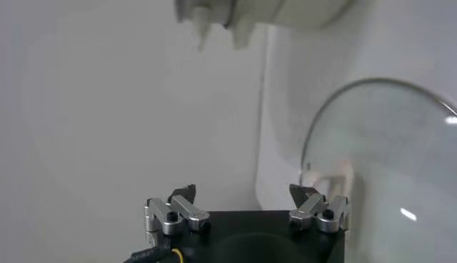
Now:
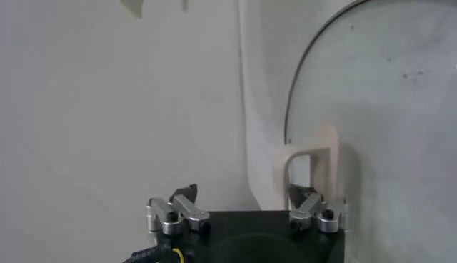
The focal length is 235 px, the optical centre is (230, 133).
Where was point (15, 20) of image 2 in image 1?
[74, 31]
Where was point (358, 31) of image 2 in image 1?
[373, 99]
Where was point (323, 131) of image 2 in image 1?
[338, 162]
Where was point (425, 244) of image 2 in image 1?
[406, 251]
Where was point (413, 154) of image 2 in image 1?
[404, 190]
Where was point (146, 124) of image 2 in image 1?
[172, 132]
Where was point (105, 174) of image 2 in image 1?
[128, 172]
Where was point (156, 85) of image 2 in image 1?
[185, 98]
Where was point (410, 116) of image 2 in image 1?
[404, 165]
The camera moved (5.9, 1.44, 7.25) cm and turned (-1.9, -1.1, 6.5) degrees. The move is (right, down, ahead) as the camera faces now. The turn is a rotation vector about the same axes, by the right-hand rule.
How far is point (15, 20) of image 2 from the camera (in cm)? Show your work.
Match in image 1: (74, 31)
Lens distortion: small
Without the rotation = (74, 31) rotated by (1.9, 1.1, -6.5) degrees = (67, 41)
Disparity in x = 67 - 15 = 52 px
Pixels from centre = 67 - 230 = -163 px
Depth = (focal length × move right - pixels from centre × move ahead) / disparity = (235 × 5.9 - (-163) × 7.25) / 52 = (1386.5 - (-1181.75)) / 52 = 2568.25 / 52 = 49.4 cm
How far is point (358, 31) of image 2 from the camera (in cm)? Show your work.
Match in image 1: (373, 99)
Lens distortion: small
Without the rotation = (373, 99) rotated by (1.9, 1.1, -6.5) degrees = (375, 74)
Disparity in y = 74 - 31 = 43 px
Pixels from centre = 74 - 133 = -59 px
Depth = (focal length × move down - pixels from centre × move ahead) / disparity = (235 × 1.44 - (-59) × 7.25) / 43 = (338.4 - (-427.75)) / 43 = 766.15 / 43 = 17.8 cm
